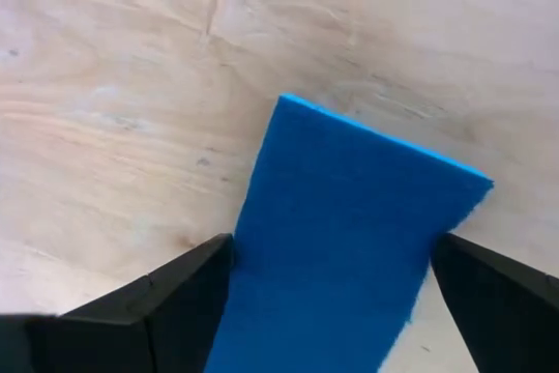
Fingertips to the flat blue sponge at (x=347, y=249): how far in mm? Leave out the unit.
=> 6
